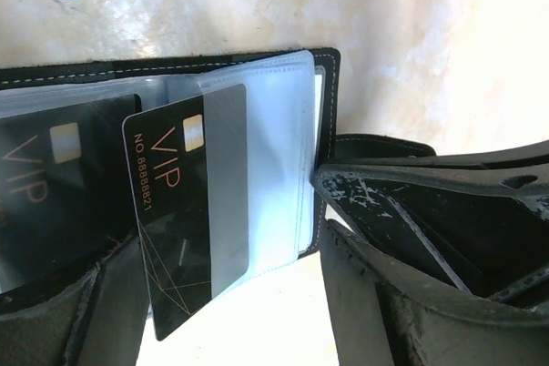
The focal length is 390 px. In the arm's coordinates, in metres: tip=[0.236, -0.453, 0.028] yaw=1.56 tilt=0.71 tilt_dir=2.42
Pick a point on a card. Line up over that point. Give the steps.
Card: at (187, 137)
Going straight down, the gripper lands at: (224, 220)
Error right in the image ≈ -0.016 m
Error up in the image ≈ 0.037 m
Image right, in the arm's axes = (cos(yaw), sin(yaw)) = (cos(1.56), sin(1.56)) = (0.011, 1.000)
Image up, in the arm's axes = (-sin(yaw), cos(yaw)) = (-1.000, 0.011)
Move = error right · image right + error up · image up = -0.016 · (0.011, 1.000) + 0.037 · (-1.000, 0.011) = (-0.037, -0.016) m
New position = tip + move = (0.236, -0.453) + (-0.037, -0.016) = (0.199, -0.469) m
Length of the move = √((-0.037)² + (-0.016)²) = 0.040 m
Lined up before the move (within 0.02 m)? 0.040 ≥ 0.02, so no
